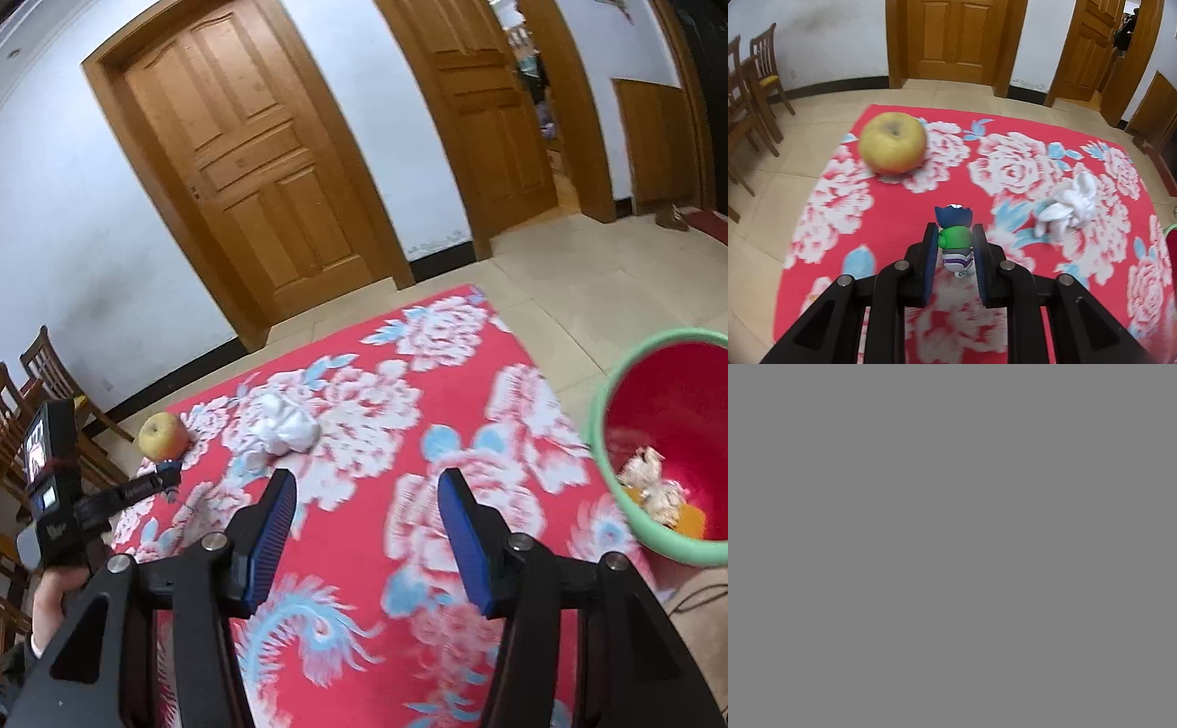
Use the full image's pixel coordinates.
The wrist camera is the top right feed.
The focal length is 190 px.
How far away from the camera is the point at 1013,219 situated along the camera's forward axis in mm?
191

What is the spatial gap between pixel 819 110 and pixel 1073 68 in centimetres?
238.2

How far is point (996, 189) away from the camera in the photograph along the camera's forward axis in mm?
213

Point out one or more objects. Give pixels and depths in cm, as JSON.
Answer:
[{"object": "yellow apple", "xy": [894, 143], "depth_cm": 17.4}, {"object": "red floral tablecloth", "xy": [897, 223], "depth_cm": 18.1}, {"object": "crumpled white tissue", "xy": [1069, 206], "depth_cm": 15.1}]

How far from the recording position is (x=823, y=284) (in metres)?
0.13

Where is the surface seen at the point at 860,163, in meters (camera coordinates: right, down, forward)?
(-0.118, -0.024, 0.226)

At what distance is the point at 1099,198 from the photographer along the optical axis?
21.5 cm

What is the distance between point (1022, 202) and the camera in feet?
0.67

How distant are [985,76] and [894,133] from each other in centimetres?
162.0

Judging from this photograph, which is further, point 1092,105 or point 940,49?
point 1092,105

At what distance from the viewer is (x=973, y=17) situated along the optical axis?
3.552ft

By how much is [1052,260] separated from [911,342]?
0.15 metres

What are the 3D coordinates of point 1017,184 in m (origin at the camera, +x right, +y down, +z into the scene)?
(0.077, 0.002, 0.221)

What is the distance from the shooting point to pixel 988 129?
28.1 cm

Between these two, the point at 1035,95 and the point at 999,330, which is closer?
the point at 999,330

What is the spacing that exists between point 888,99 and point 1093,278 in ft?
5.14

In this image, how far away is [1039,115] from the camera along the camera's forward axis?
135.1 centimetres

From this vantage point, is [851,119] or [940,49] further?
[940,49]
